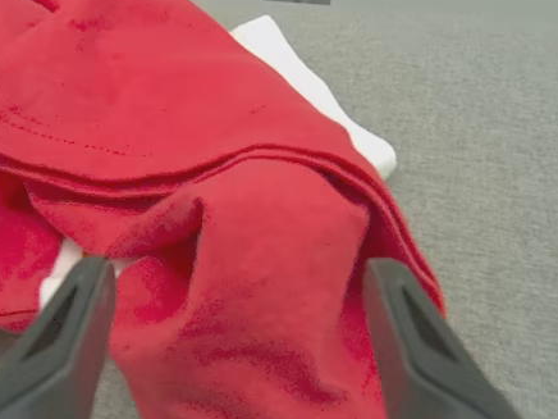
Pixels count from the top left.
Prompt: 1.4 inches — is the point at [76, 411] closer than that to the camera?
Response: no

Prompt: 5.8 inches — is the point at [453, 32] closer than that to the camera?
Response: no

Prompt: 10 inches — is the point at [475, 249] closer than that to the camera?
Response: yes

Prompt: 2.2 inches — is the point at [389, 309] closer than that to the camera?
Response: no

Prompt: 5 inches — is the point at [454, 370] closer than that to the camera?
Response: yes

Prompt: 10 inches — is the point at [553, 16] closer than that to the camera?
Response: no

